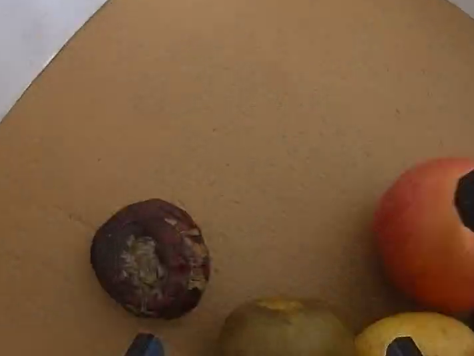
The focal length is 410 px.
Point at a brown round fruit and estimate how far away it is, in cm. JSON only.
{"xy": [149, 253], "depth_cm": 13.1}
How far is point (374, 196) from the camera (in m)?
0.19
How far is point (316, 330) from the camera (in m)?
0.13
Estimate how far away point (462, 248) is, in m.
0.14
